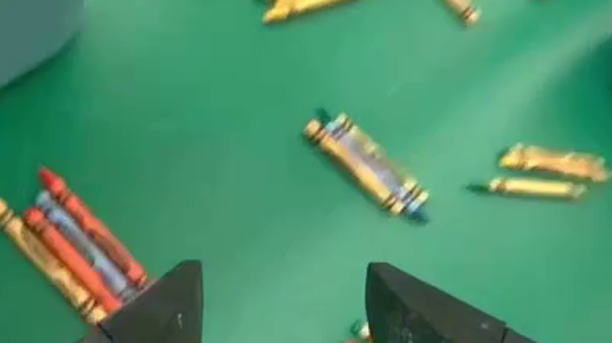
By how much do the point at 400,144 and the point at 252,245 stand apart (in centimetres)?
13.0

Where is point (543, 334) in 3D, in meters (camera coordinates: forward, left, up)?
(0.343, -0.150, -0.105)

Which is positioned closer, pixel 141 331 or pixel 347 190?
pixel 141 331

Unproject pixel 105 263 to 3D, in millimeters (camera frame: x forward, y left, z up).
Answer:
(249, 103, -47)

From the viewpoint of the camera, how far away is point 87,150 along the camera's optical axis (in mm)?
273

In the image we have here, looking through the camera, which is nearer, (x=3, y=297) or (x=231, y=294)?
(x=3, y=297)

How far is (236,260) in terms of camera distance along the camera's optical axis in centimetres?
28.3

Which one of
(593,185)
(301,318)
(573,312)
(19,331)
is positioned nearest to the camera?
(19,331)

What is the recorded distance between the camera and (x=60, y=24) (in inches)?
10.10

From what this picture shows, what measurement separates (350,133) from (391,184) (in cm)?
4.1

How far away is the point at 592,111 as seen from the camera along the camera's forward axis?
440 mm

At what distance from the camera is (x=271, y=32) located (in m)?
0.35

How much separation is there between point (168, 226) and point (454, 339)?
22.4 centimetres

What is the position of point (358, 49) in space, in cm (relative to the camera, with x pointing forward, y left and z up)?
(37.3, -3.5, 8.5)

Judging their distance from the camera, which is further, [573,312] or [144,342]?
[573,312]

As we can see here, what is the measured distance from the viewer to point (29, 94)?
10.67 inches

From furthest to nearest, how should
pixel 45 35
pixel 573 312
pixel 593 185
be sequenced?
pixel 593 185 → pixel 573 312 → pixel 45 35

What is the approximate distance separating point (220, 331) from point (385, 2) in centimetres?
27.1

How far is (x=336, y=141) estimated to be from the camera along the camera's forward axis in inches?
12.99

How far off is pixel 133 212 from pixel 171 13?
0.14m

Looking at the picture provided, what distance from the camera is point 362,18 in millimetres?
386

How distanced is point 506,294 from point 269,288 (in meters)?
0.16

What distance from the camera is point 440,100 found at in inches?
15.13
